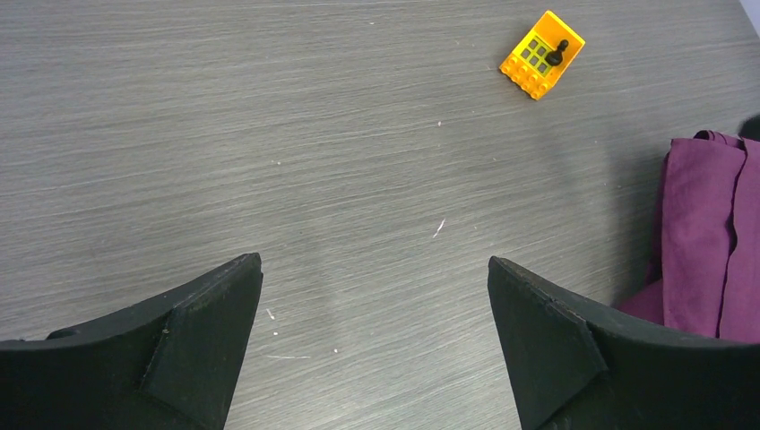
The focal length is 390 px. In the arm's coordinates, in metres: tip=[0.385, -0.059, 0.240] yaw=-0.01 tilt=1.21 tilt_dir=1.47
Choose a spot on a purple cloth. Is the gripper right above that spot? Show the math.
Purple cloth: pixel (697, 297)
Spot straight below the gripper: (319, 313)
Offset right in the image ≈ 0.353 m
Offset up in the image ≈ 0.016 m
Image right, in the arm's axes = (cos(yaw), sin(yaw)) = (cos(-0.01), sin(-0.01)) = (1.000, -0.010)
Image up, in the arm's axes = (-sin(yaw), cos(yaw)) = (0.010, 1.000)
Move = offset right × image right + offset up × image up = 0.353 × (1.000, -0.010) + 0.016 × (0.010, 1.000) = (0.353, 0.012) m
Goal = tip + move = (0.385, -0.059) + (0.353, 0.012) = (0.738, -0.047) m
Distance to move = √(0.353² + 0.012²) = 0.353 m
Lined up (within 0.02 m)? 0.353 ≥ 0.02, so no
